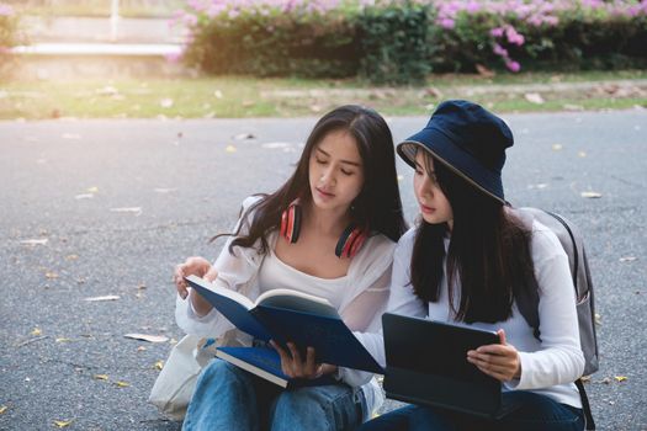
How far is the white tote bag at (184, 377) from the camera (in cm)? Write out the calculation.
Opposite edges: (209, 338), (170, 420)
True size ≈ 27.8 cm
Size in the image = √((209 - 170)² + (420 - 338)²) = 91 px
Focal length ≈ 970 px
Distance from the camera = focal length · true size / size in the image = 970 · 27.8 / 91 = 296.3 cm
